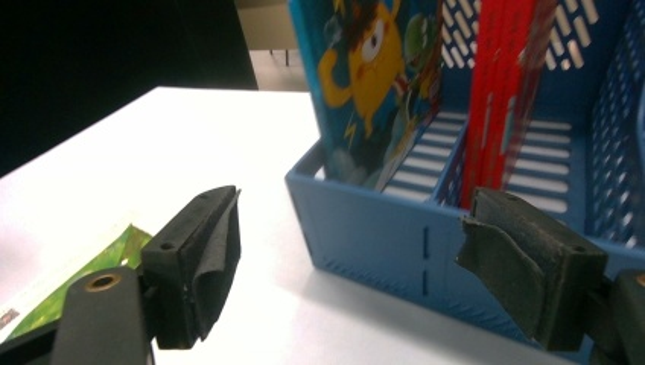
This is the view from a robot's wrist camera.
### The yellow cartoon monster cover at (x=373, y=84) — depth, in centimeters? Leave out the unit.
24.0

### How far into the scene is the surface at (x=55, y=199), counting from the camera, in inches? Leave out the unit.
15.4

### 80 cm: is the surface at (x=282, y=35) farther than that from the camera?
Yep

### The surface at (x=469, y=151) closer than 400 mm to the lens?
Yep

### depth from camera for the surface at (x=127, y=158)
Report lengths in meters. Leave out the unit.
0.439

